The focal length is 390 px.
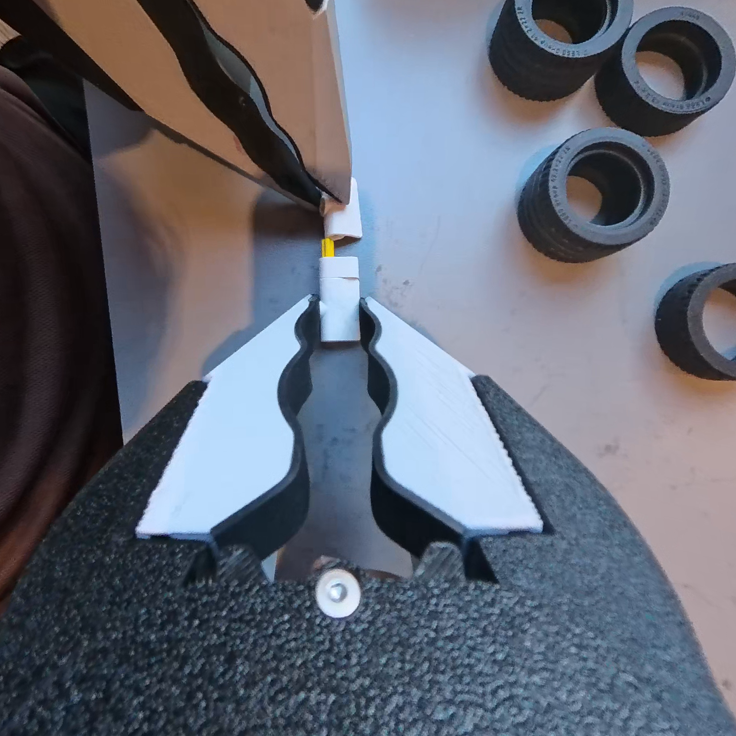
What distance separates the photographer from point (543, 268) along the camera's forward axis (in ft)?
0.52

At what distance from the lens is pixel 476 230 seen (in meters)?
0.16

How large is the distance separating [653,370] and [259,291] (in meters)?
0.16

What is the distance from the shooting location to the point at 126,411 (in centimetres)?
14.8

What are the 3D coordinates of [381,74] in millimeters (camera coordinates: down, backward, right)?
(-121, -153, 5)

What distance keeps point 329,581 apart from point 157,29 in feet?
0.41

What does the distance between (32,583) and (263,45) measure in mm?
116

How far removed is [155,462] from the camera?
73mm

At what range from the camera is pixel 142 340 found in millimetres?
149

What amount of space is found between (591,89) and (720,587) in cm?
19.9

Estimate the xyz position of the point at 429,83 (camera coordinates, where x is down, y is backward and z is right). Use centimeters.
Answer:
(-11.7, -15.5, 2.5)

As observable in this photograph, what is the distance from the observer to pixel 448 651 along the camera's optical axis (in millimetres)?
50

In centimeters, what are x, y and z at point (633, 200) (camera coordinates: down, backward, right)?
(-6.1, -14.3, 9.4)

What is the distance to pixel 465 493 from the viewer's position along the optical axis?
0.07 metres

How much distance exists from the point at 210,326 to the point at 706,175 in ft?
0.68

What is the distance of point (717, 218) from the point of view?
0.532ft

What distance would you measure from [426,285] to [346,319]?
3.6 cm

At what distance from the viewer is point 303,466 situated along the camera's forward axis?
0.08m
